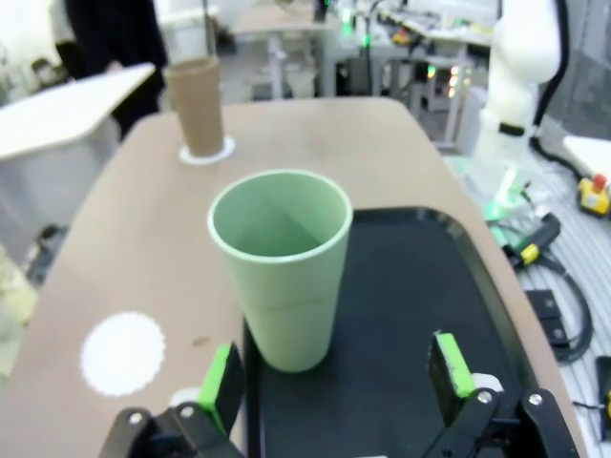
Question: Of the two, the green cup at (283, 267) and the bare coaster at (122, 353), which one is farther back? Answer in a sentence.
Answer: Checking the green cup at (283, 267) against the bare coaster at (122, 353), the farther from the camera turns out to be the bare coaster.

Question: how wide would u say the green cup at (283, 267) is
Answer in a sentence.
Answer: The width of the green cup at (283, 267) is 7.3cm.

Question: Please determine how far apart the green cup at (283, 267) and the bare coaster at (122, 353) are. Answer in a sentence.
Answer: The estimated distance from the bare coaster at (122, 353) to the green cup at (283, 267) is 23.4cm.

